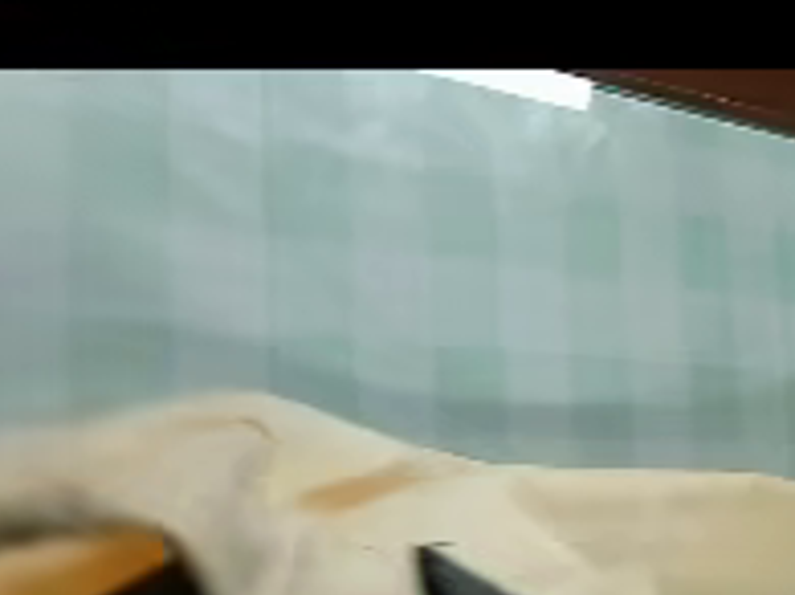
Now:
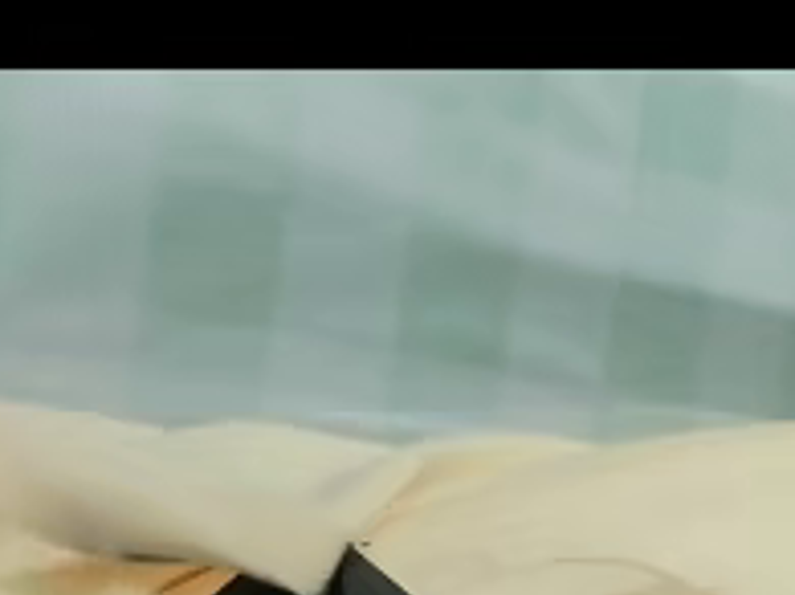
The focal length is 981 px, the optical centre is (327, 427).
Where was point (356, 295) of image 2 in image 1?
[13, 376]
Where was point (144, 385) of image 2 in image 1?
out of view
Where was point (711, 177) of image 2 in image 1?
[333, 233]
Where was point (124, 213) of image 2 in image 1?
out of view
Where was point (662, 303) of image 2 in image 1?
[308, 346]
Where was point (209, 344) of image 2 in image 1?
out of view
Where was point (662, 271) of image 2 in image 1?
[303, 318]
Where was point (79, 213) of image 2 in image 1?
out of view
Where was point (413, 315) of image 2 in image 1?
[72, 387]
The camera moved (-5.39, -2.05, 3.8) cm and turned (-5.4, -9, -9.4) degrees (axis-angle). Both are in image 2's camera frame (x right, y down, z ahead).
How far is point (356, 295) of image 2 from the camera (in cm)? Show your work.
In image 1: (13, 376)
Lens distortion: small
With the camera's turn undone = (13, 376) rotated by (5.4, 9, 9.4) degrees = (192, 249)
Parallax in x = 192 - 356 = -164 px
Pixels from centre = 192 - 327 = -135 px
Depth = (focal length × move right - pixels from centre × move ahead) / parallax = (981 × (-5.39) - (-135) × 3.8) / (-164) = (-5287.59 - (-513)) / (-164) = -4774.59 / (-164) = 29.1 cm
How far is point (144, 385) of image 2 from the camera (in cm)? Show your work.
In image 1: out of view, so can't triangulate
Depth by eye ≈ 26.9 cm
